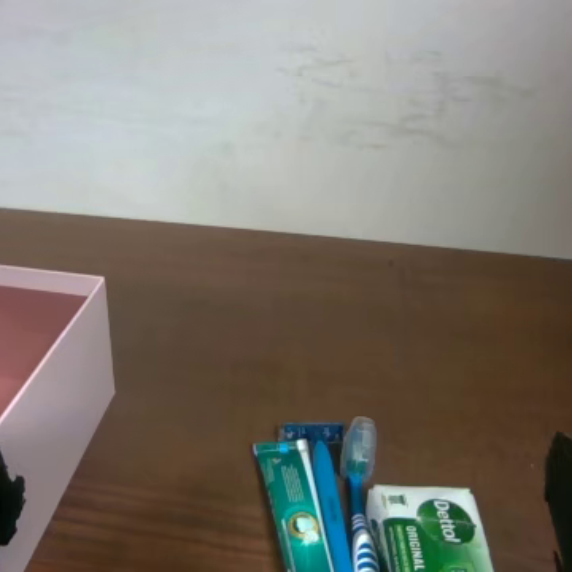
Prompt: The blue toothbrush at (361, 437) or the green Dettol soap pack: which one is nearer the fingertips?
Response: Go with the green Dettol soap pack.

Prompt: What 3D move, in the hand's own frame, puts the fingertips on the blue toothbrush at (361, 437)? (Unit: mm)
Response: Go 62 mm to the right, 139 mm down and 170 mm forward.

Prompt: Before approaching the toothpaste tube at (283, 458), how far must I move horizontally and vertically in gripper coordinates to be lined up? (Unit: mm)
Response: The in-plane displacement from the gripper axis to the toothpaste tube at (283, 458) amounts to 15 mm to the right and 150 mm down.

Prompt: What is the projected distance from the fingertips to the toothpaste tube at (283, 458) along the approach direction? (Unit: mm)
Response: That'd be 164 mm.

